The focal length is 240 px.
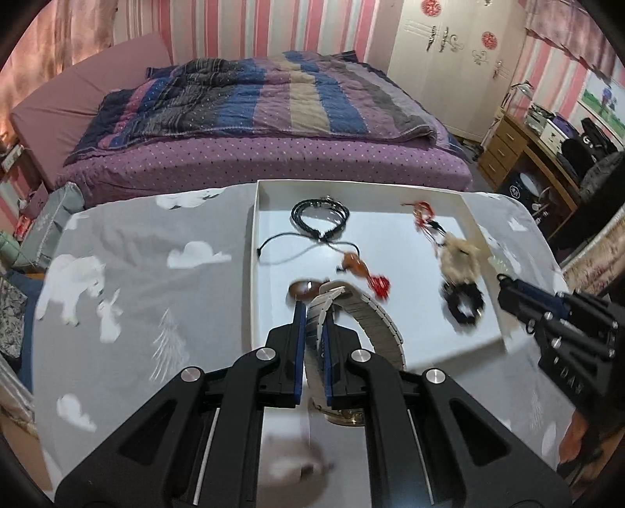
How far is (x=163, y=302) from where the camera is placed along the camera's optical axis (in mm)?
222

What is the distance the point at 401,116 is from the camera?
1019 mm

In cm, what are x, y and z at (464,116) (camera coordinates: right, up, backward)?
(171.9, 150.2, -201.5)

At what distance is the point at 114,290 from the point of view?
0.216m

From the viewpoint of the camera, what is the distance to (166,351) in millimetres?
195

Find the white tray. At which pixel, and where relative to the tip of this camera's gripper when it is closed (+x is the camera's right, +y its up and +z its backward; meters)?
(253, 274), offset (-0.057, 0.011, -0.100)

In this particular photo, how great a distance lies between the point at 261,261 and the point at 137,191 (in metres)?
0.949

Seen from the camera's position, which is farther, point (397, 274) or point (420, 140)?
point (420, 140)

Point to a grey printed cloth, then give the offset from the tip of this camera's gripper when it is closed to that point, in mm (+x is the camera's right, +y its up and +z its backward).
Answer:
[156,281], offset (-177, -2, -102)

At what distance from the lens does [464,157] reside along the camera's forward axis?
1.004 meters

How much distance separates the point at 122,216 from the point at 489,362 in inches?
21.53

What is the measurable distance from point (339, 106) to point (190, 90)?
89.2 cm

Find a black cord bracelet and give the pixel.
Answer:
(320,213)

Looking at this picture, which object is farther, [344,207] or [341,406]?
[344,207]

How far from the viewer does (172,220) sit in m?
0.281

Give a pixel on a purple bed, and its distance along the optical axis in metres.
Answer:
[254, 129], 0.865 metres

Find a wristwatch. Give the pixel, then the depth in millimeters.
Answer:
(371, 321), 119 millimeters

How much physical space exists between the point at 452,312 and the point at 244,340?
239 millimetres

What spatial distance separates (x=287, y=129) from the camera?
884mm

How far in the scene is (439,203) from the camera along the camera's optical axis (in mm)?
346

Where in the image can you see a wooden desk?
[520, 145]

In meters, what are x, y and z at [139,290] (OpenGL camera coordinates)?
(-0.198, -0.048, -0.223)

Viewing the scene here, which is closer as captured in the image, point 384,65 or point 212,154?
point 212,154
